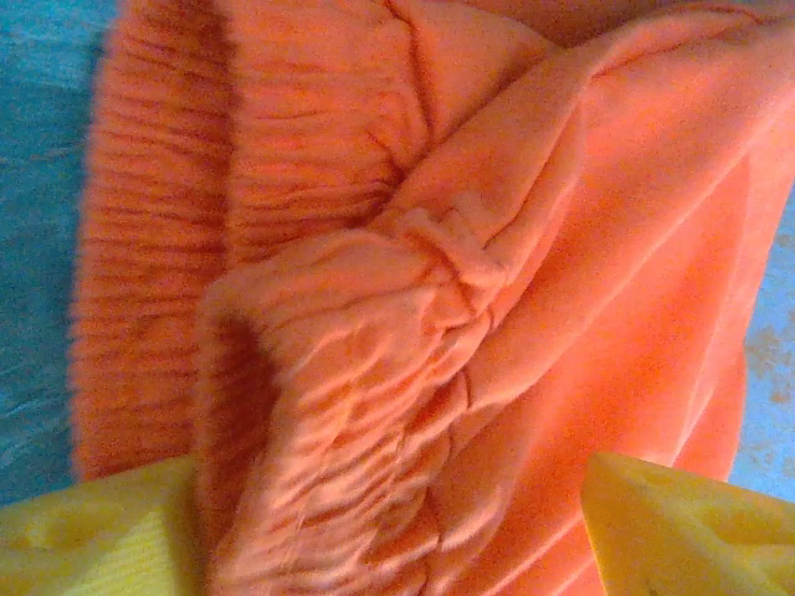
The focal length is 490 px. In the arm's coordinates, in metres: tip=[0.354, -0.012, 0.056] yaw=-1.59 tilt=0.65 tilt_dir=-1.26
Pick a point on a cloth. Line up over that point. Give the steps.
Cloth: pixel (417, 253)
Going straight down, the gripper lands at: (404, 476)
Error right in the image ≈ -0.005 m (as if seen from straight overhead; perspective puts the point's pixel right of the landing spot)
Error up in the image ≈ 0.046 m
Image right, in the arm's axes = (cos(yaw), sin(yaw)) = (cos(-1.59), sin(-1.59)) = (-0.019, -1.000)
Image up, in the arm's axes = (-sin(yaw), cos(yaw)) = (1.000, -0.019)
Move = error right × image right + error up × image up = -0.005 × (-0.019, -1.000) + 0.046 × (1.000, -0.019) = (0.046, 0.004) m
Goal = tip + move = (0.354, -0.012) + (0.046, 0.004) = (0.400, -0.008) m
Distance to move = √(0.046² + 0.004²) = 0.046 m
Already lined up (within 0.02 m)? 0.046 ≥ 0.02, so no
